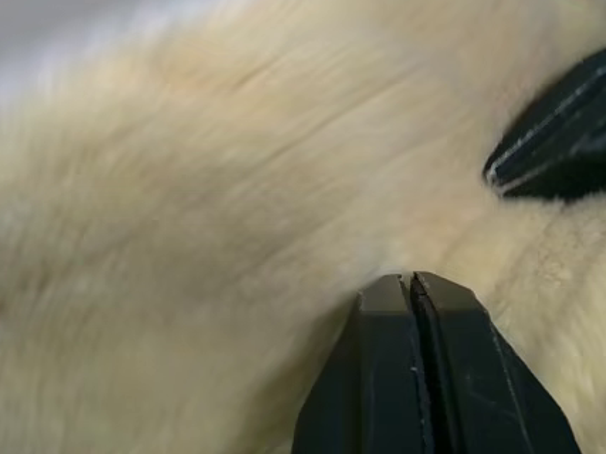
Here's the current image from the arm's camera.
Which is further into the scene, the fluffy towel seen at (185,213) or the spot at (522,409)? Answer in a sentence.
The fluffy towel seen at (185,213) is farther.
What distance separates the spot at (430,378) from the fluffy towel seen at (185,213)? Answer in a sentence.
It comes to 45 mm.
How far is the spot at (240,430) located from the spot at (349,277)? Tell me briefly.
Roughly 30 mm in a straight line.
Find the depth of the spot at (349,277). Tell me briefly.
About 93 mm from the camera.
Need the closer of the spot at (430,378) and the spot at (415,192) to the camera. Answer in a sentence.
The spot at (430,378) is nearer.
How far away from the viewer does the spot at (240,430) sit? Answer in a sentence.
It's about 77 mm away.
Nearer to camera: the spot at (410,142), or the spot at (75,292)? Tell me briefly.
The spot at (75,292), it seems.
